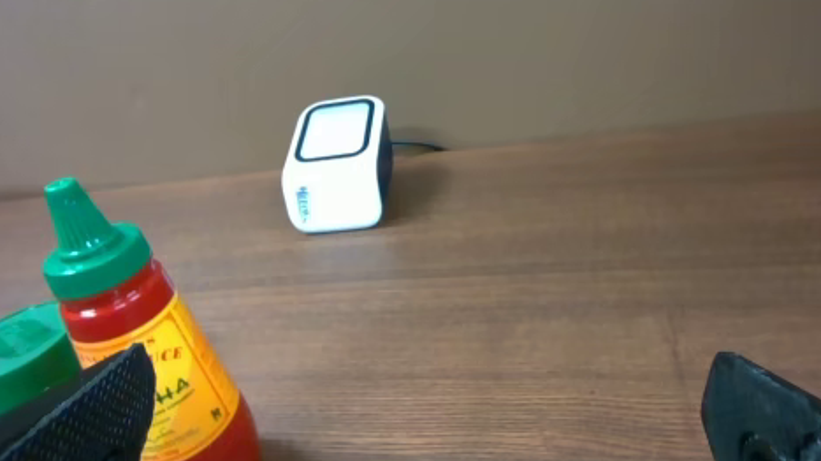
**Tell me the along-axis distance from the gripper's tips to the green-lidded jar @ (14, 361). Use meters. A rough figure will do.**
0.15

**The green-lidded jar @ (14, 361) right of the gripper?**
no

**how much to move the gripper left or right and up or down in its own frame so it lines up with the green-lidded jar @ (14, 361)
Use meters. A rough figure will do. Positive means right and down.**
(-0.22, 0.14)

